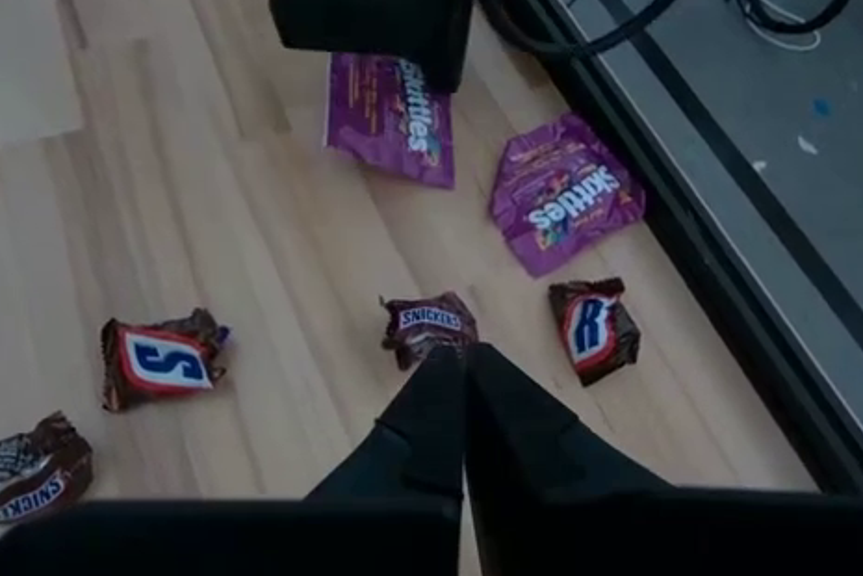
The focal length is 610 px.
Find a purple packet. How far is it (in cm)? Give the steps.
Position in the image: (388, 121)
Edges: (326, 116), (450, 124)
Size in the image = sqrt((450 - 326)^2 + (124 - 116)^2) = 124 px
True size: about 6.6 cm
Depth = focal length * true size / size in the image = 610 * 6.6 / 124 = 32.5 cm
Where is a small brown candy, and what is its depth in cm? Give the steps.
Position in the image: (156, 355)
Edges: (105, 367), (219, 352)
Size in the image = sqrt((219 - 105)^2 + (367 - 352)^2) = 115 px
True size: about 4.4 cm
Depth = focal length * true size / size in the image = 610 * 4.4 / 115 = 23.3 cm
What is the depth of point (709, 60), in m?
1.66
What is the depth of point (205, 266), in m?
0.27
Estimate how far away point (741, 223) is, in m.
1.43
